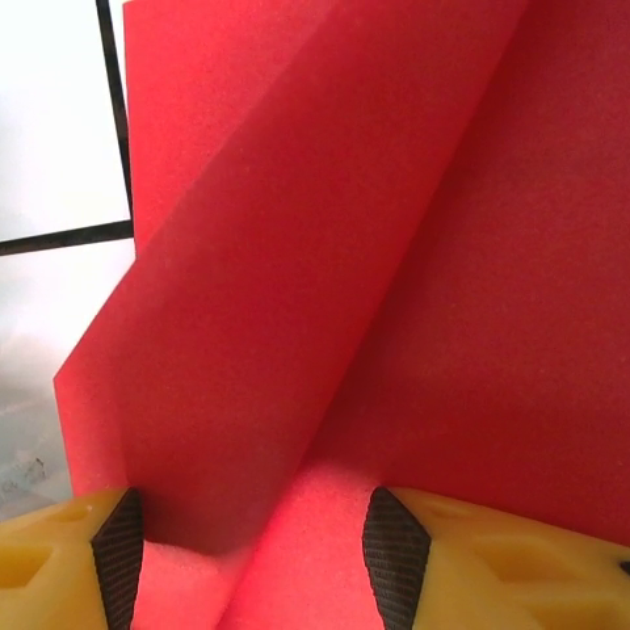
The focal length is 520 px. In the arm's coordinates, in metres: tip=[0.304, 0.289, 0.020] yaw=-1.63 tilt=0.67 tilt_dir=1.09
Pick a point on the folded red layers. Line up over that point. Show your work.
Folded red layers: pixel (355, 263)
Where the gripper would land: (260, 511)
Gap right in the picture: about 0.016 m
Gap up in the picture: about 0.045 m
Picture right, in the arm's axes = (cos(yaw), sin(yaw)) = (cos(-1.63), sin(-1.63)) = (-0.059, -0.998)
Picture up, in the arm's axes = (-sin(yaw), cos(yaw)) = (0.998, -0.059)
Move = gap right * picture right + gap up * picture up = 0.016 * (-0.059, -0.998) + 0.045 * (0.998, -0.059) = (0.044, -0.019) m
Target = tip + move = (0.304, 0.289) + (0.044, -0.019) = (0.348, 0.270) m
Distance to move = sqrt(0.044^2 + (-0.019)^2) = 0.048 m
Lined up already (within 0.02 m)? 0.048 >= 0.02, so no
